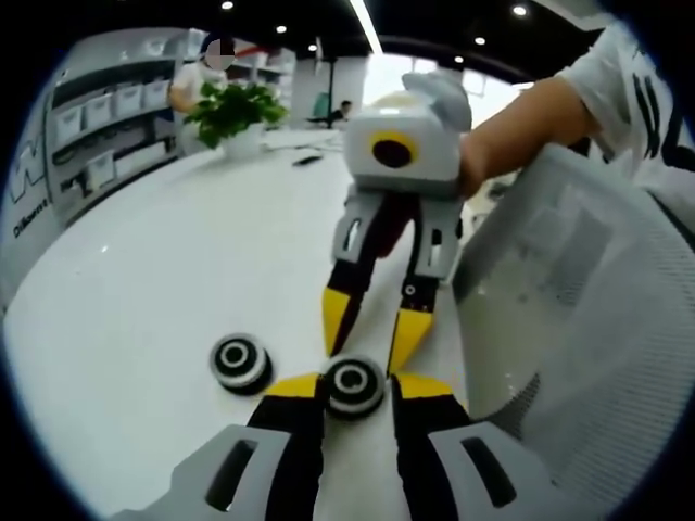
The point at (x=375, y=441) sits 11 centimetres from the camera.
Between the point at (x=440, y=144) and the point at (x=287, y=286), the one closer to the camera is the point at (x=440, y=144).
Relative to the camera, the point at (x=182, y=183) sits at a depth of 50 centimetres.
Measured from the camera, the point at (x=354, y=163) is 14 centimetres away.
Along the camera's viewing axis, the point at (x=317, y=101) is 161 centimetres out.
